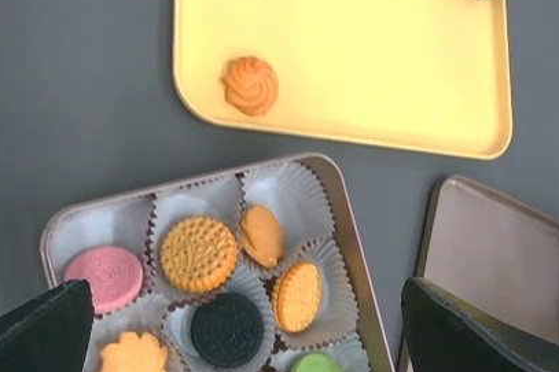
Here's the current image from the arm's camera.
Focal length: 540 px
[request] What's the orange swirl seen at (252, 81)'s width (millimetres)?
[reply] Around 37 mm across.
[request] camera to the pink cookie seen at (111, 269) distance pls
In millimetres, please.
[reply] It's 306 mm away.
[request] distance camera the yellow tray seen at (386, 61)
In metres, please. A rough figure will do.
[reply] Depth: 0.43 m.
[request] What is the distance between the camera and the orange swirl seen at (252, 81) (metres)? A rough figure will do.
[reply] Maybe 0.37 m.
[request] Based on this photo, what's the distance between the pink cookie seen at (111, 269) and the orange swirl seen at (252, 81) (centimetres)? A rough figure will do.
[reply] About 16 cm.
